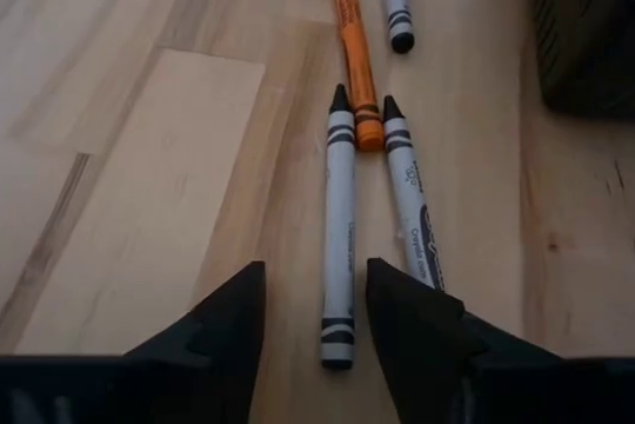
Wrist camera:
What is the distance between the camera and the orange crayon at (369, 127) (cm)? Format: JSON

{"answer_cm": 12.5}

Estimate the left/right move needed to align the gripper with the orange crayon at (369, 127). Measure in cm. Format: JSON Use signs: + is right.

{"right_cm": 1.7}

